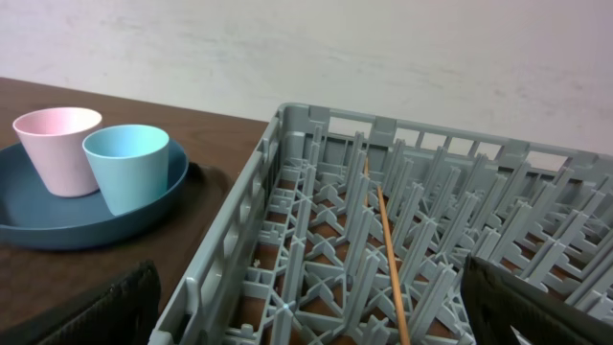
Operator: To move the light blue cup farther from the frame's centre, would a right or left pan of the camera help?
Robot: right
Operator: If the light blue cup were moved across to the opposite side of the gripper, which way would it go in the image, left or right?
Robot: right
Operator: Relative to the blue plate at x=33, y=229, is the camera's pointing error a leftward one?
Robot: no
